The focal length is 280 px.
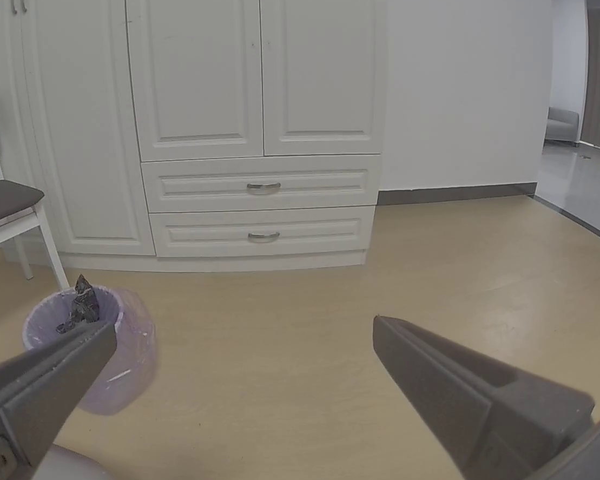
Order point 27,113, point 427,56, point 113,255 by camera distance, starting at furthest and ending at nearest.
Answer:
point 427,56, point 113,255, point 27,113

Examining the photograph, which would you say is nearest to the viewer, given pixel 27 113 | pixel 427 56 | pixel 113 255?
pixel 27 113

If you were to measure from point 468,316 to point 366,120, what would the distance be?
2.360 feet

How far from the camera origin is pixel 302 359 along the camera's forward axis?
2.484 feet

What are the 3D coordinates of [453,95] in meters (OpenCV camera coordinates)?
(0.913, -0.768, 1.413)

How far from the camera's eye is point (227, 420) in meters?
0.581

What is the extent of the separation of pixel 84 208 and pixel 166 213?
1.045ft

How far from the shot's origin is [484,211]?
5.395ft

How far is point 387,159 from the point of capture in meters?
1.538

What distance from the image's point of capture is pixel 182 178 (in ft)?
2.702

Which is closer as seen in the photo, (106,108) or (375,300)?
(106,108)

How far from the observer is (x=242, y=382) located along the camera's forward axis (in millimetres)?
674

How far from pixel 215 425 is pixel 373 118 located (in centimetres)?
93.6

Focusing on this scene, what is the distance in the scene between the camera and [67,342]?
0.060 meters

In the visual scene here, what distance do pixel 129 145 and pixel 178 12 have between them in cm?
43.6

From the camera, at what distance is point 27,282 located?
31.52 inches

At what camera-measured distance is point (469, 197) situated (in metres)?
1.785

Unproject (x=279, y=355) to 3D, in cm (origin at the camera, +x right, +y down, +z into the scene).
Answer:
(-4.6, 31.6, 76.0)

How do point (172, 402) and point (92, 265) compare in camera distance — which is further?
point (92, 265)

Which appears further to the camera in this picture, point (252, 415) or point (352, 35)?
point (352, 35)

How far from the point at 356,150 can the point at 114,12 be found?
87.2 cm

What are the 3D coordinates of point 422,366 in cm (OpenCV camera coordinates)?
(3.6, 3.7, 7.9)

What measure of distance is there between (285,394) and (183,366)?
27.3 cm
